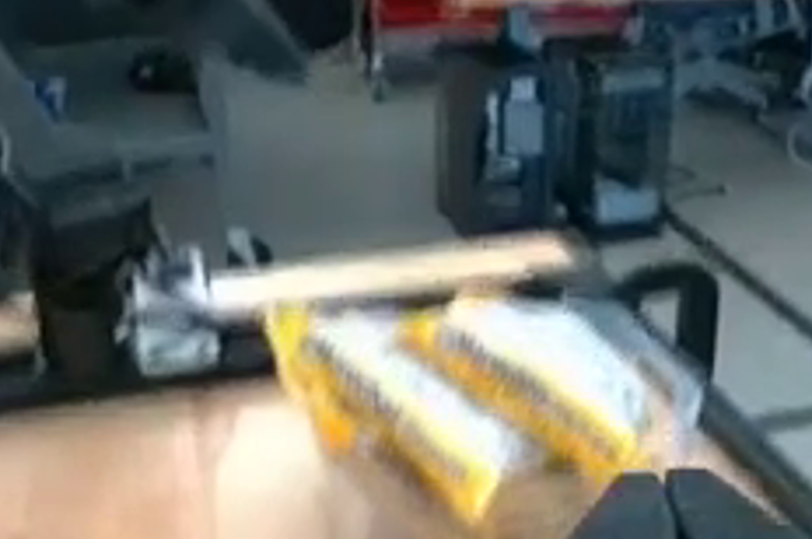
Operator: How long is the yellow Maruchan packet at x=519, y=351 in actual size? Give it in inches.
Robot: Approximately 4.7 inches
